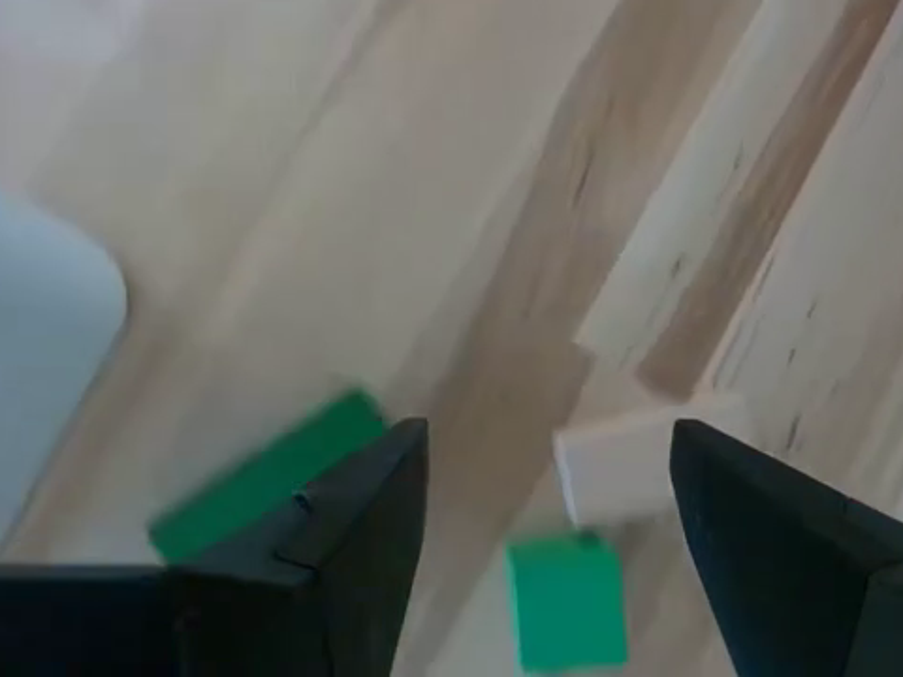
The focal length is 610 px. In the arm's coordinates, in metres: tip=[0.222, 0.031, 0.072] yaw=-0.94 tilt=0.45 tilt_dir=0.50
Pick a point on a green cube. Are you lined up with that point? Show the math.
Green cube: pixel (567, 576)
Going straight down, the gripper lands at: (520, 428)
Offset right in the picture ≈ 0.014 m
Offset up in the picture ≈ -0.046 m
Picture right, in the arm's axes = (cos(yaw), sin(yaw)) = (cos(-0.94), sin(-0.94)) = (0.590, -0.808)
Picture up, in the arm's axes = (-sin(yaw), cos(yaw)) = (0.808, 0.590)
Move = offset right × picture right + offset up × picture up = 0.014 × (0.590, -0.808) + (-0.046) × (0.808, 0.590) = (-0.029, -0.038) m
Goal = tip + move = (0.222, 0.031) + (-0.029, -0.038) = (0.193, -0.007) m
Distance to move = √((-0.029)² + (-0.038)²) = 0.048 m
Lined up (within 0.02 m)? 0.048 ≥ 0.02, so no
